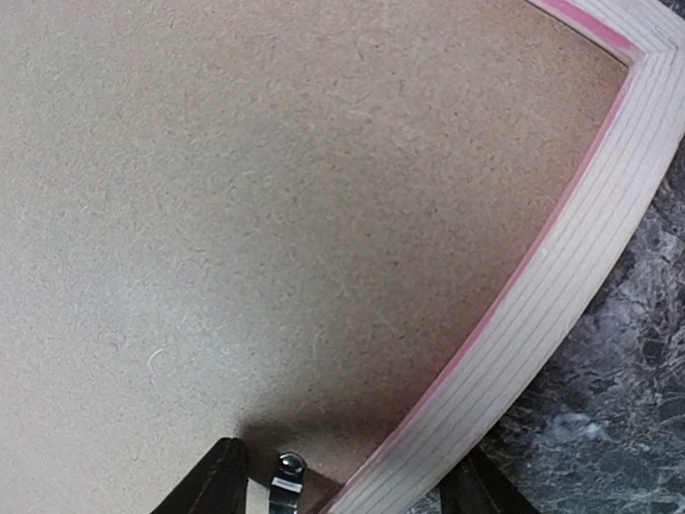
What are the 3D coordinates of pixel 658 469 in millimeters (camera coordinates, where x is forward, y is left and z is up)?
(82, -90, -61)

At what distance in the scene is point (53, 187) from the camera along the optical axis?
10.6cm

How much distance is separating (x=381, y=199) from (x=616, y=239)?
0.169 feet

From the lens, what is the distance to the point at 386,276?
8.9cm

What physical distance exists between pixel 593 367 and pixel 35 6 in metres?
0.213

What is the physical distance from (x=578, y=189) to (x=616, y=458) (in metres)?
0.074

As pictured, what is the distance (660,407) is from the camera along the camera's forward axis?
0.081m

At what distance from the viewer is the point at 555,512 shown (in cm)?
9.1

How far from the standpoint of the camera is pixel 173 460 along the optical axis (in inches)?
4.23

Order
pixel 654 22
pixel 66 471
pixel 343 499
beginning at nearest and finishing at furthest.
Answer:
pixel 654 22 < pixel 343 499 < pixel 66 471

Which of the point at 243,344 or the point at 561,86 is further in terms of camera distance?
the point at 243,344

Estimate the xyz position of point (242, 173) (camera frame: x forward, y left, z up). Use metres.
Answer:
(0.091, 0.023, 0.019)

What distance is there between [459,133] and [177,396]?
0.324 feet

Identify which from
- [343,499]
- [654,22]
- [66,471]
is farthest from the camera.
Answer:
[66,471]

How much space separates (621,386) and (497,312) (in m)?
0.042

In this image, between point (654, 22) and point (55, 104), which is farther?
point (55, 104)

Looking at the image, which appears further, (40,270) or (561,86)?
(40,270)

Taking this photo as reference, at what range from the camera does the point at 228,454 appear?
8.4 cm

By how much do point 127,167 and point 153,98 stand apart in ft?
0.065

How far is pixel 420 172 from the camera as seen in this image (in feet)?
0.278

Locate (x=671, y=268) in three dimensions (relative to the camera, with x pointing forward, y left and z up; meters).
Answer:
(0.077, -0.079, -0.003)

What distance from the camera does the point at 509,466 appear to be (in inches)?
3.65

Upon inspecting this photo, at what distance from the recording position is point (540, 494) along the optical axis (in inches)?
3.59
